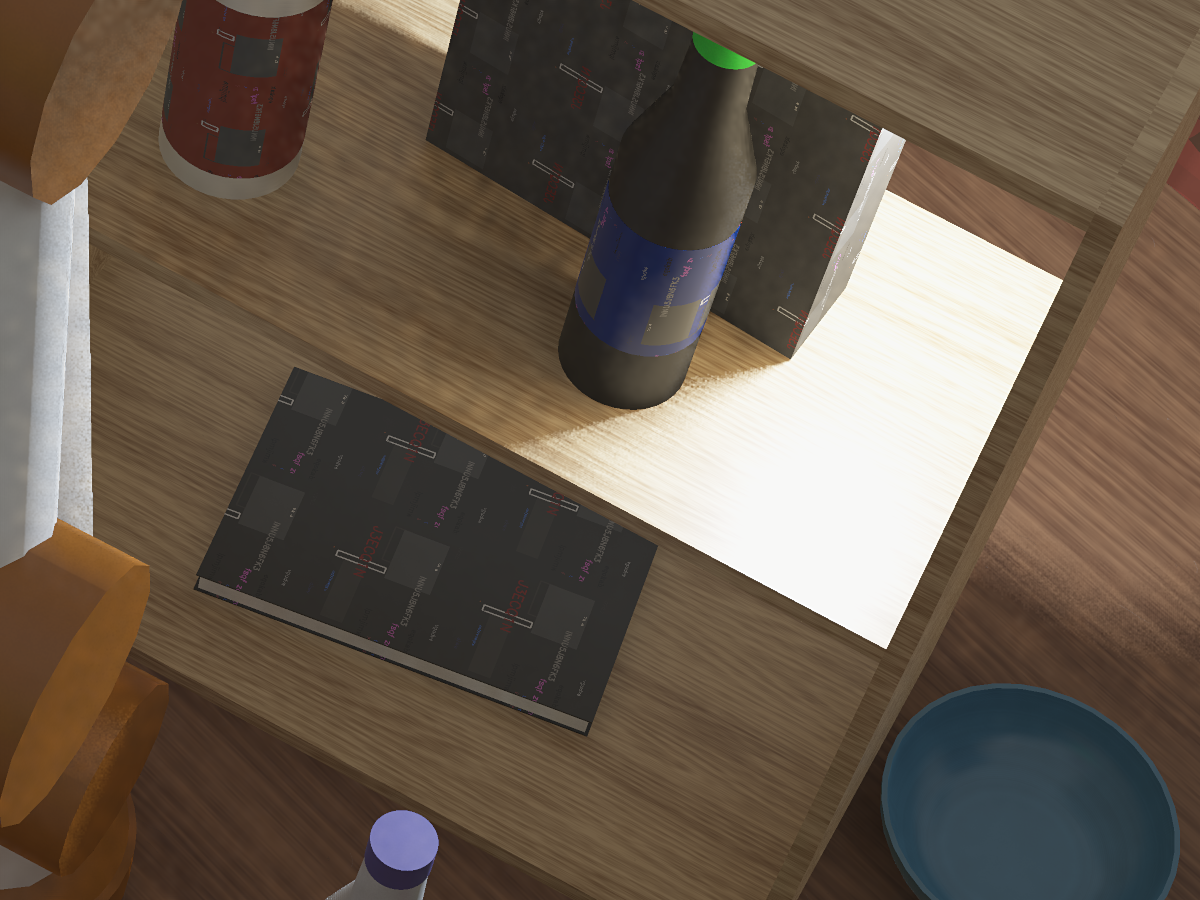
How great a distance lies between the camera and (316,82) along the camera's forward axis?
173.2 centimetres

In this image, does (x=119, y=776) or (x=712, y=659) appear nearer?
(x=119, y=776)

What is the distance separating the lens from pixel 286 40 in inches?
62.92

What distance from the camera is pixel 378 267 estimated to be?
5.491 ft

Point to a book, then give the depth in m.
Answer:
(426, 555), 1.937 m

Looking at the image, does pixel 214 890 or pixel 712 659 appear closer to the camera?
pixel 214 890

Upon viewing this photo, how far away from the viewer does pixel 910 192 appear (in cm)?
219.2

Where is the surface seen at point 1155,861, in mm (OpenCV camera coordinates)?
(289, 214, 1912)

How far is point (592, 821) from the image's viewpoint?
187.8 cm

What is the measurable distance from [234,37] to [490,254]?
0.559 feet

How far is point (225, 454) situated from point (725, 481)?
41.5 centimetres

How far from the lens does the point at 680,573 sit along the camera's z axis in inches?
77.98

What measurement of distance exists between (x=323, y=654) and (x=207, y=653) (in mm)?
60

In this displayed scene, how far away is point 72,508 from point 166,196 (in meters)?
0.26

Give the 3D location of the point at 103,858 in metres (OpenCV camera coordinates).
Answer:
(-0.241, 0.198, 1.783)

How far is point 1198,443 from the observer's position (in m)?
2.12

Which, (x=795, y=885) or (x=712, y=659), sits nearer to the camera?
(x=795, y=885)

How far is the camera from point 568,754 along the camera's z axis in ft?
6.23
